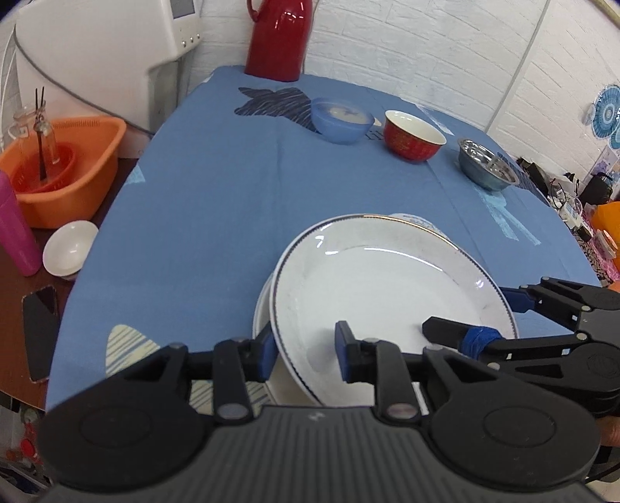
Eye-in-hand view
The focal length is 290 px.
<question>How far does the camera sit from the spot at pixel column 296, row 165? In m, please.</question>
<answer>approximately 0.346 m</answer>
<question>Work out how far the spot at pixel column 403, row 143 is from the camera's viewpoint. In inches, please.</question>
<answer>approximately 16.0 in</answer>
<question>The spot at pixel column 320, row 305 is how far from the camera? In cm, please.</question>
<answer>approximately 18.2 cm</answer>
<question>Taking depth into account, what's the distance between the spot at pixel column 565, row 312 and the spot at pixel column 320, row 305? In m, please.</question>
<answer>approximately 0.181 m</answer>
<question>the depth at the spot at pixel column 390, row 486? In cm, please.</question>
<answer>approximately 3.8 cm</answer>
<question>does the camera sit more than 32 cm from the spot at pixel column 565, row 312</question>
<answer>no</answer>
